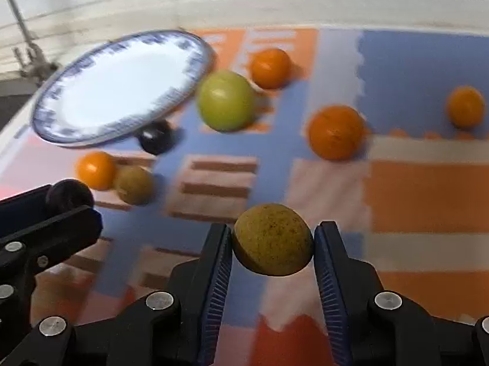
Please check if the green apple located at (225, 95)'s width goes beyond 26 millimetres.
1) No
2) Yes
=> 2
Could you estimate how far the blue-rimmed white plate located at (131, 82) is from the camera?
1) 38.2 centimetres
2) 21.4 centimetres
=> 1
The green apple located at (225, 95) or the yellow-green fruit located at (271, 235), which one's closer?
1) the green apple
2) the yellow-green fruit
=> 2
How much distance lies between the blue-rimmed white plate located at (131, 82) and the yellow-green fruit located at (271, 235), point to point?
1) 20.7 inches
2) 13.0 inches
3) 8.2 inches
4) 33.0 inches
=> 2
